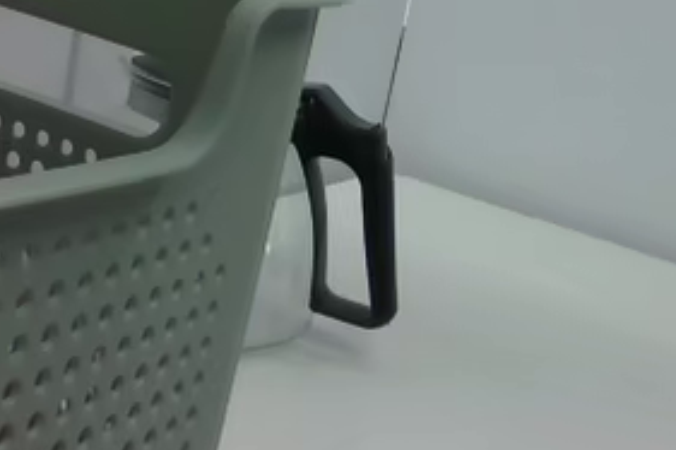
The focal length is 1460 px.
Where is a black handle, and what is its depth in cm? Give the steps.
Pixel: (328, 131)
Edges: (337, 96), (361, 326)
Size in the image = sqrt((361 - 337)^2 + (326 - 96)^2) = 231 px
Physical size: about 10.6 cm
Depth = focal length * physical size / size in the image = 1460 * 10.6 / 231 = 67.0 cm
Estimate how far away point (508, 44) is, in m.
1.006
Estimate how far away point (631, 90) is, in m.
0.972
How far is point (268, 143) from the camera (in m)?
0.380
